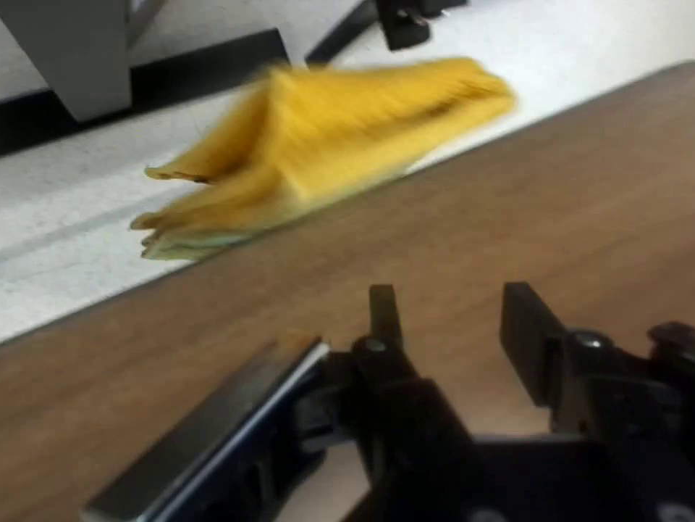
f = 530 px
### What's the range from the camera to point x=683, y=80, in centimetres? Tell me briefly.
From where the picture was taken, point x=683, y=80 is about 30.8 cm away.

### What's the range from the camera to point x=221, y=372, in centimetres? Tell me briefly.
From where the picture was taken, point x=221, y=372 is about 22.9 cm away.

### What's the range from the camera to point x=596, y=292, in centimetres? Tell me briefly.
From where the picture was taken, point x=596, y=292 is about 30.2 cm away.

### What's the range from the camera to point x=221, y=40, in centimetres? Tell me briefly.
From where the picture was taken, point x=221, y=40 is about 85.2 cm away.

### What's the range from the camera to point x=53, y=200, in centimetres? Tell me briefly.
From where the picture was taken, point x=53, y=200 is about 80.6 cm away.

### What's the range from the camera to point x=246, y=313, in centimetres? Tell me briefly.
From where the picture was taken, point x=246, y=313 is about 23.0 cm away.

